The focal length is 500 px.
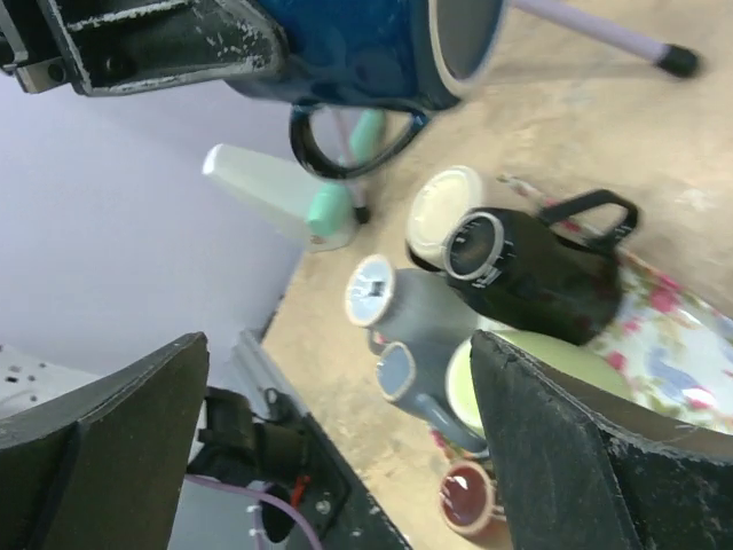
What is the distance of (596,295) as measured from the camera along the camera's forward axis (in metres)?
0.34

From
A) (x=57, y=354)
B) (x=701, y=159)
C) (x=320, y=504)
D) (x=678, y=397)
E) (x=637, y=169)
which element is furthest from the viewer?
(x=57, y=354)

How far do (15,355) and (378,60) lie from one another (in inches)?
16.71

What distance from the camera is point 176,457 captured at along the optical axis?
0.391 ft

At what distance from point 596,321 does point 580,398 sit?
0.920ft

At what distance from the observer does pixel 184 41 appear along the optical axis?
160 millimetres

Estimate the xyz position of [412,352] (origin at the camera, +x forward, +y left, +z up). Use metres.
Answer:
(0.378, -0.034, -0.058)

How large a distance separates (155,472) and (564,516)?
82 mm

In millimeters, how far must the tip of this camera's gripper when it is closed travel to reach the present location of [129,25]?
135

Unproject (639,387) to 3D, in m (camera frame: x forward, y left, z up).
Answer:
(0.330, -0.177, -0.073)

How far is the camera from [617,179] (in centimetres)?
39.7

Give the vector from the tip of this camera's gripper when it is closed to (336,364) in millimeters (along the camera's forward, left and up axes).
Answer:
(453, 28, -81)

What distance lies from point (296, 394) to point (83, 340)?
336mm

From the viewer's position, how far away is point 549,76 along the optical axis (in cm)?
49.0

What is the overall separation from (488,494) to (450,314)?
6.91 inches

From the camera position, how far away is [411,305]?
41.9 centimetres

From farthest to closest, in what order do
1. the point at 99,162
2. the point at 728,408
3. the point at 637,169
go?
the point at 99,162, the point at 637,169, the point at 728,408

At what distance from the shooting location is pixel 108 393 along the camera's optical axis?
0.09 meters

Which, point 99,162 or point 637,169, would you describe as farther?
point 99,162

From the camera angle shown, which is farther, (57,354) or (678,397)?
(57,354)

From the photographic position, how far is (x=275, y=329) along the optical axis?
75.2 cm

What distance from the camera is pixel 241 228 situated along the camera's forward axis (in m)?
0.76

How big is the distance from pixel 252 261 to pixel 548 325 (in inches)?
21.46

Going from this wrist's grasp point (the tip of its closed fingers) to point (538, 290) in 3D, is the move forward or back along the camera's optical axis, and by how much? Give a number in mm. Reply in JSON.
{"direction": "forward", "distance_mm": 170}

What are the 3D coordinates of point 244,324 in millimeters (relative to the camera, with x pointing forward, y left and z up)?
(822, 205, -84)

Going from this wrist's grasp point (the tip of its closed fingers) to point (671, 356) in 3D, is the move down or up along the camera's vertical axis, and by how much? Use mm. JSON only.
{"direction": "down", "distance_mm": 24}

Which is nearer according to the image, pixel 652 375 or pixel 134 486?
pixel 134 486
